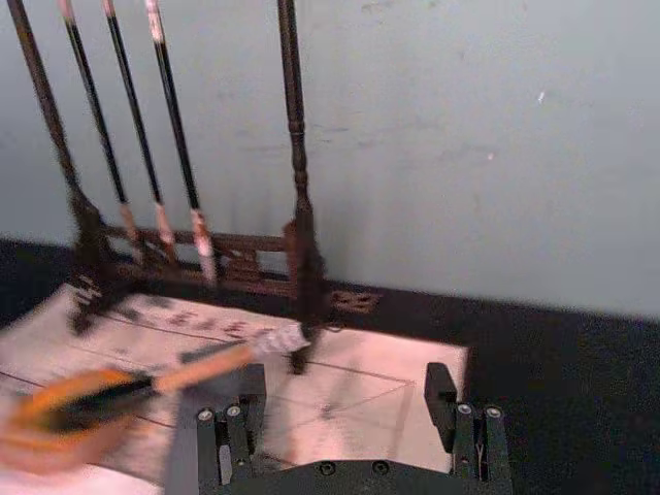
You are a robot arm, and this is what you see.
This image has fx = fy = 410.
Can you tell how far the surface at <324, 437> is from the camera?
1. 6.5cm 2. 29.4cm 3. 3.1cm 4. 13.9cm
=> 2. 29.4cm
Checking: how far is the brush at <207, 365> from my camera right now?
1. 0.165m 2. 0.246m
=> 2. 0.246m
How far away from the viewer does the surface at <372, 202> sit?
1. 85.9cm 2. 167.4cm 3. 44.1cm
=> 3. 44.1cm
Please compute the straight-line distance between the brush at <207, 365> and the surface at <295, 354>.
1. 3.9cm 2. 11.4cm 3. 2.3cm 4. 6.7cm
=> 2. 11.4cm
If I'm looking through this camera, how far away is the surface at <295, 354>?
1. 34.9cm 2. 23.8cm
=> 1. 34.9cm
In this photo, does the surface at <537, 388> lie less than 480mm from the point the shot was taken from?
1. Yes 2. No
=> 1. Yes
